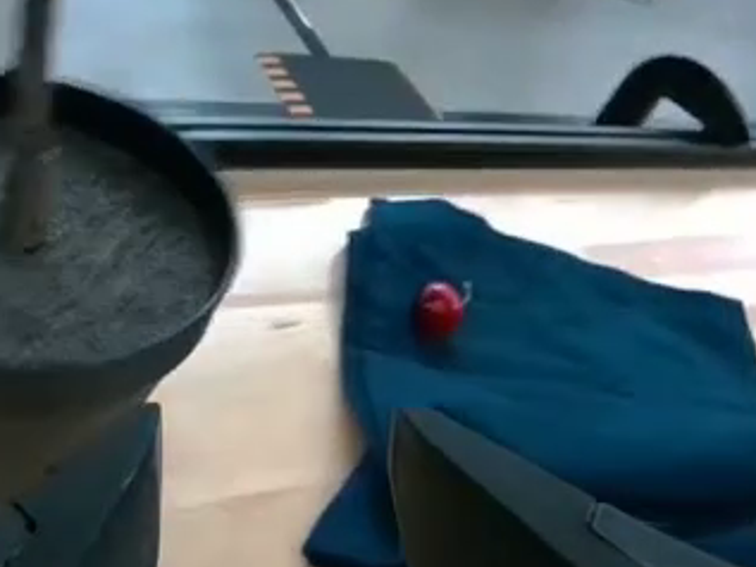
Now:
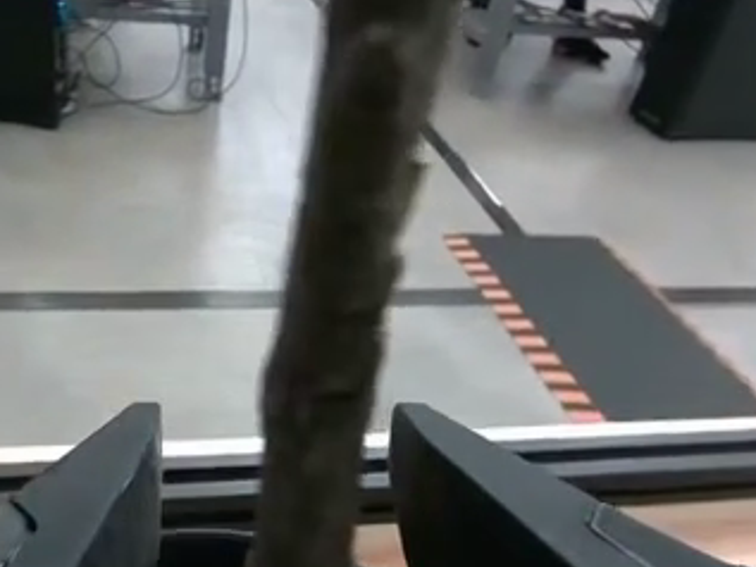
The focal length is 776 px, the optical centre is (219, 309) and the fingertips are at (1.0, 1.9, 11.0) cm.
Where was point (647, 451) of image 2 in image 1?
[346, 133]
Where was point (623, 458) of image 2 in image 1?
[333, 132]
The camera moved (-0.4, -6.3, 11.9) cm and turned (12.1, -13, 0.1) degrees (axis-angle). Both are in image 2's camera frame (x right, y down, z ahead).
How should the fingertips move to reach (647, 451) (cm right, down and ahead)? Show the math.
In image 1: (346, 133)
Lens distortion: small
Without the rotation = (346, 133) rotated by (-12.1, 13, -0.1) degrees = (532, 294)
Disparity in y = 294 - 451 = -157 px
Pixels from centre = 294 - 309 = -15 px
Depth = (focal length * move down - pixels from centre * move ahead) / disparity = (776 * (-6.3) - (-15) * 11.9) / (-157) = (-4888.8 - (-178.5)) / (-157) = -4710.3 / (-157) = 30.0 cm
Right of the camera: about 16.7 cm
Down from the camera: about 5.6 cm
From the fingertips = (right, down, depth) - fingertips = (16.7, 5.6, 30.0) - (1.0, 1.9, 11.0) = (15.7, 3.7, 19.0) cm
If I closed now, would that point be between the fingertips? no
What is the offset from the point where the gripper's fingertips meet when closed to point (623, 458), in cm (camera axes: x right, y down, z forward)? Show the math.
In image 1: (333, 132)
Lens distortion: small
Without the rotation = (333, 132) rotated by (-12.1, 13, -0.1) degrees = (517, 294)
Disparity in y = 294 - 458 = -164 px
Pixels from centre = 294 - 309 = -15 px
Depth = (focal length * move down - pixels from centre * move ahead) / disparity = (776 * (-6.3) - (-15) * 11.9) / (-164) = (-4888.8 - (-178.5)) / (-164) = -4710.3 / (-164) = 28.7 cm
Right of the camera: about 15.1 cm
Down from the camera: about 5.6 cm
From the fingertips = (right, down, depth) - fingertips = (15.1, 5.6, 28.7) - (1.0, 1.9, 11.0) = (14.1, 3.7, 17.7) cm
If I closed now, would that point be between the fingertips? no
